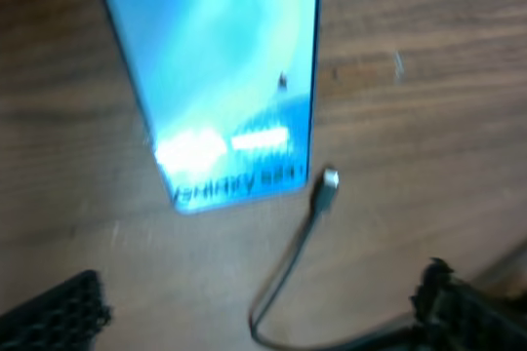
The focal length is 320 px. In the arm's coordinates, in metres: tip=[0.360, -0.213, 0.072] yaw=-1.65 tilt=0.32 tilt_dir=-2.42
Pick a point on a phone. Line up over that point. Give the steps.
Phone: pixel (220, 54)
Going straight down, the gripper lands at: (216, 155)
Offset right in the image ≈ 0.004 m
Offset up in the image ≈ 0.046 m
Image right, in the arm's axes = (cos(yaw), sin(yaw)) = (cos(-1.65), sin(-1.65)) = (-0.079, -0.997)
Image up, in the arm's axes = (-sin(yaw), cos(yaw)) = (0.997, -0.079)
Move = offset right * image right + offset up * image up = 0.004 * (-0.079, -0.997) + 0.046 * (0.997, -0.079) = (0.046, -0.008) m
New position = tip + move = (0.360, -0.213) + (0.046, -0.008) = (0.406, -0.221) m
Length of the move = sqrt(0.046^2 + (-0.008)^2) = 0.047 m
Lined up already (within 0.02 m)? 0.047 >= 0.02, so no
